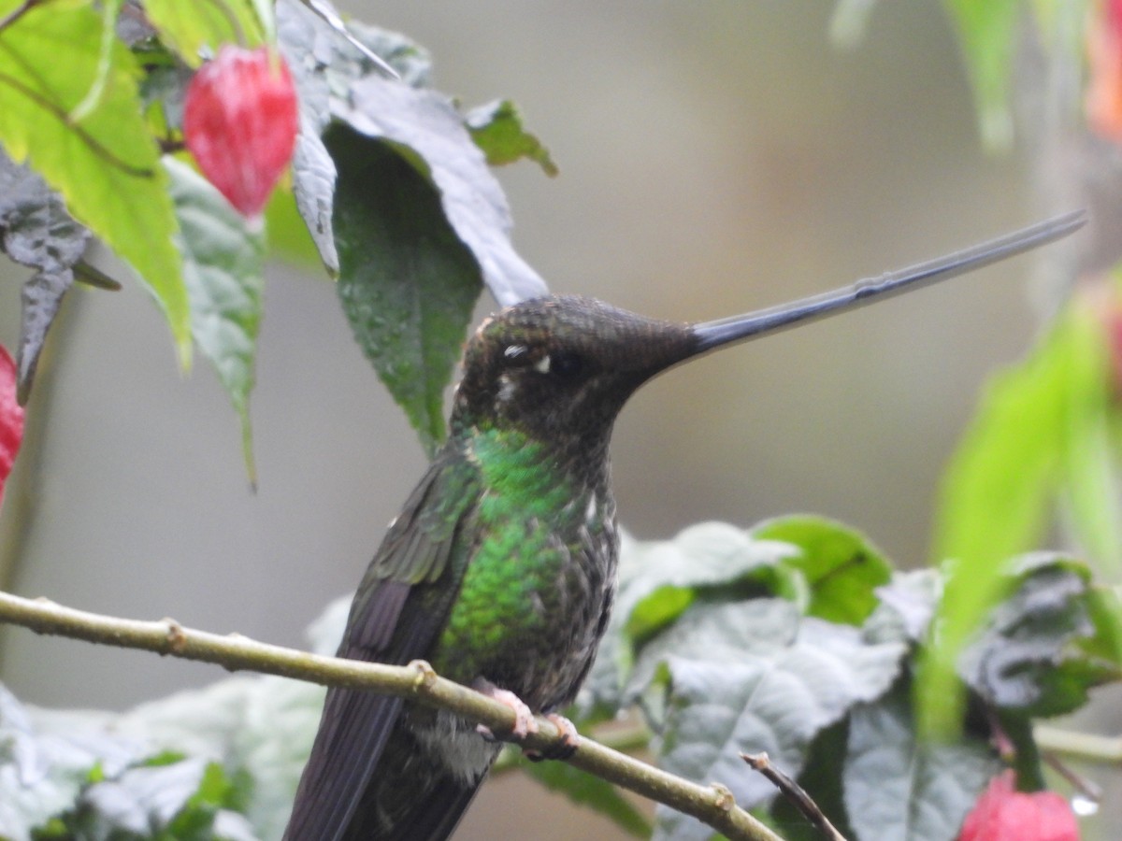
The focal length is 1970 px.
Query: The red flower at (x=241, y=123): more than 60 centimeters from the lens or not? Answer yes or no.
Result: No
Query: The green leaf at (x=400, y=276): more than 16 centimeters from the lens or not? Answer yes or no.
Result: Yes
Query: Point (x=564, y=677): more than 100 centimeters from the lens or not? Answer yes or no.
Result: No
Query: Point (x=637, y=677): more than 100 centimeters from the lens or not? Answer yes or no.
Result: No
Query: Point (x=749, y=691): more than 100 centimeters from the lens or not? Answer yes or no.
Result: No
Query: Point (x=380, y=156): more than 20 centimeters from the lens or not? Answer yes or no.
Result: Yes
